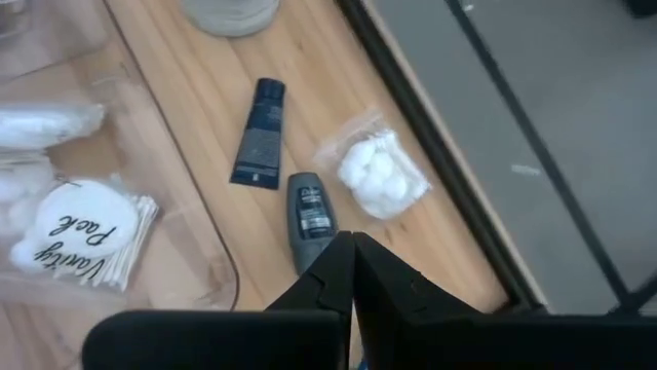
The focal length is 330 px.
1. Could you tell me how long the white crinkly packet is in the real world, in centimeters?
About 10.6 cm.
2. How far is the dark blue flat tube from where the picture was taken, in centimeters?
About 31.9 cm.
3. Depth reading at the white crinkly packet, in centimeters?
About 33.5 cm.
